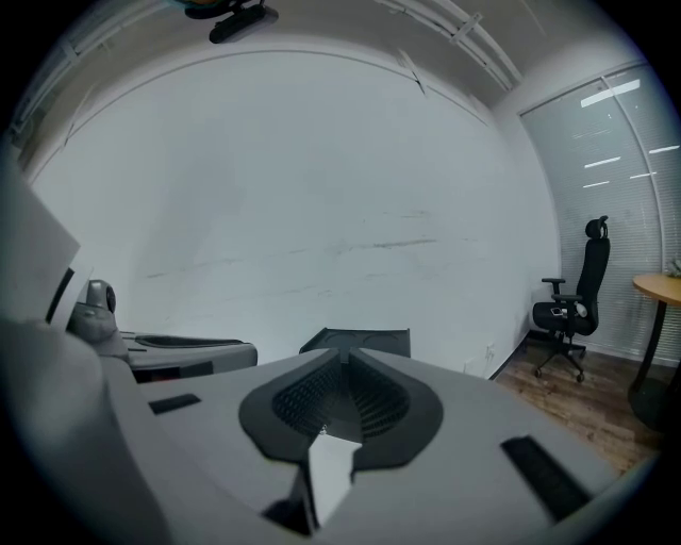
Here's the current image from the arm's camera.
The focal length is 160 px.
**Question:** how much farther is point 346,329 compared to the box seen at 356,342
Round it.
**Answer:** 4 in

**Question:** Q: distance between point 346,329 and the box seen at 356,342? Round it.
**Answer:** 4 in

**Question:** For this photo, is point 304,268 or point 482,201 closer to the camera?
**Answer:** point 304,268

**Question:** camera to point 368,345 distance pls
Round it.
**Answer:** 13 in

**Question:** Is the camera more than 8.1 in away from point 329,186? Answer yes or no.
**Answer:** yes

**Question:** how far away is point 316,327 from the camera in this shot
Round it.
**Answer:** 17 in

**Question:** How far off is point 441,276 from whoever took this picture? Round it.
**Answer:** 23 in

